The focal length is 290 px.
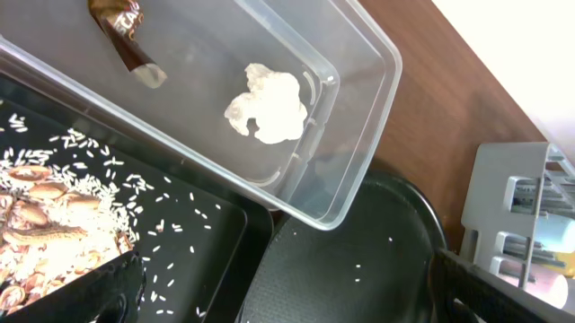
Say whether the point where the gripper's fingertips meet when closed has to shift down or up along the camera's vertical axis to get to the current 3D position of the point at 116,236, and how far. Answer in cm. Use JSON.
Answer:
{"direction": "down", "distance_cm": 2.8}

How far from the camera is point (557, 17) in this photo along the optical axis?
43.3 centimetres

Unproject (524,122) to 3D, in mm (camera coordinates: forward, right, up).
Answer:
(652, 534, 90)

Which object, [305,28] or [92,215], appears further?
[305,28]

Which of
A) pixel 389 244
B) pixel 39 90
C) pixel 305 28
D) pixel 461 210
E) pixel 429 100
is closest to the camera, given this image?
pixel 39 90

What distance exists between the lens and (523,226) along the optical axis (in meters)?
0.442

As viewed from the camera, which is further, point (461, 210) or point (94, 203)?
point (461, 210)

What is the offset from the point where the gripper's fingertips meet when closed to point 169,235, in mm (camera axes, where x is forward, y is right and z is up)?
(170, -107, -33)

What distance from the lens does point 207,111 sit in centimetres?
28.4

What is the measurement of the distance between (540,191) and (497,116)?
20.3 cm

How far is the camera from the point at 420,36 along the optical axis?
0.468 m

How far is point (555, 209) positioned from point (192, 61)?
2.564ft

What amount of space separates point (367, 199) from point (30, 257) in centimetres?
34.5

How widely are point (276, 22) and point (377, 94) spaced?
13.7cm

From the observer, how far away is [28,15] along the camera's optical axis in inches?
8.54

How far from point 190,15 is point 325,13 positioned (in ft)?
0.418

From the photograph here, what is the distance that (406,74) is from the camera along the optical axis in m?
0.448

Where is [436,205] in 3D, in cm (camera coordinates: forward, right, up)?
(47.8, 24.4, -7.2)

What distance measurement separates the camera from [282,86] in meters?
0.271

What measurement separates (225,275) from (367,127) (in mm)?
200

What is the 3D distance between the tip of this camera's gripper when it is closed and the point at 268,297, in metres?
0.248

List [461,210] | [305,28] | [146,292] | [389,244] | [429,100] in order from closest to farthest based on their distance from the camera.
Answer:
1. [146,292]
2. [305,28]
3. [389,244]
4. [429,100]
5. [461,210]

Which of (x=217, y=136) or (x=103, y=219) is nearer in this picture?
(x=103, y=219)

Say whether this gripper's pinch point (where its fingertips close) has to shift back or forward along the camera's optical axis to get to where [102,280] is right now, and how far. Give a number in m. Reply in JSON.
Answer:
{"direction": "back", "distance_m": 0.021}

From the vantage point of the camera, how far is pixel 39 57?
220 millimetres

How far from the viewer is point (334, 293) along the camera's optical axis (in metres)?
0.362

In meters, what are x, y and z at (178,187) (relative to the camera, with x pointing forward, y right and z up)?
(0.270, -0.102, -0.024)
